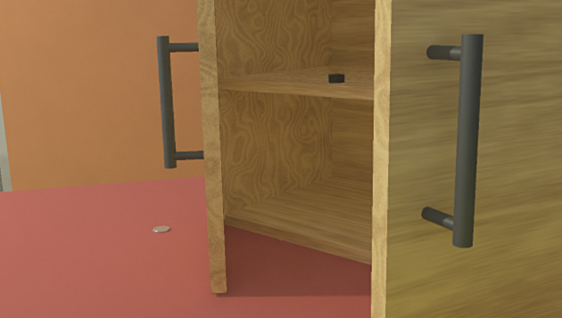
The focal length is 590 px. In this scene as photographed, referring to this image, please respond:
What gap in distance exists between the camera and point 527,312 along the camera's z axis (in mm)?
414

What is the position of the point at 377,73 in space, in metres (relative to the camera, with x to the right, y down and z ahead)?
(0.054, -0.048, 0.329)

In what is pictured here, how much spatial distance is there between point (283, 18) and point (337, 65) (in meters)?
0.13

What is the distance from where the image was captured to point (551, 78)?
0.38 m

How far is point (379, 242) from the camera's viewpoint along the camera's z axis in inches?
13.68

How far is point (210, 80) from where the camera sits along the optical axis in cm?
48.1

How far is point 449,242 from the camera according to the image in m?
0.36

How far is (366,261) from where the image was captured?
58.7 centimetres

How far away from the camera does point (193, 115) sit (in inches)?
46.66

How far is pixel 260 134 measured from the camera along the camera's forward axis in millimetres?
742

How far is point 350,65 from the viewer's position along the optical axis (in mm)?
823

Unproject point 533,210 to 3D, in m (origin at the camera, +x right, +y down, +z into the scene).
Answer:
(0.169, 0.035, 0.396)

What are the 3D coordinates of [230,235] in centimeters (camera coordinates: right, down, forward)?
(-5.8, 8.8, 67.4)

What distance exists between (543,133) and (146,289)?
0.36 meters

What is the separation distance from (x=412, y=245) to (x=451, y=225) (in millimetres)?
32
